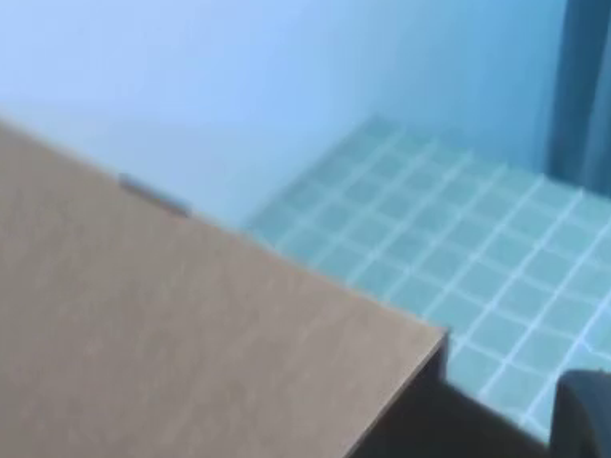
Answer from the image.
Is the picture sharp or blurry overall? Somewhat blurry
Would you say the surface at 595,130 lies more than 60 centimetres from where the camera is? Yes.
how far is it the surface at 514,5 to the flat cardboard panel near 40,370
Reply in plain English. 89.9 centimetres
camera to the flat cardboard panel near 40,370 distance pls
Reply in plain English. Roughly 44.8 centimetres.
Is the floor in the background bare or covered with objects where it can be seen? Bare
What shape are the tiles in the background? The tiles are four-sided, roughly square.
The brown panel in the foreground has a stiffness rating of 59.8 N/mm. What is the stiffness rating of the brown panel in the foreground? The stiffness rating of the brown panel is 59.8 N/mm.
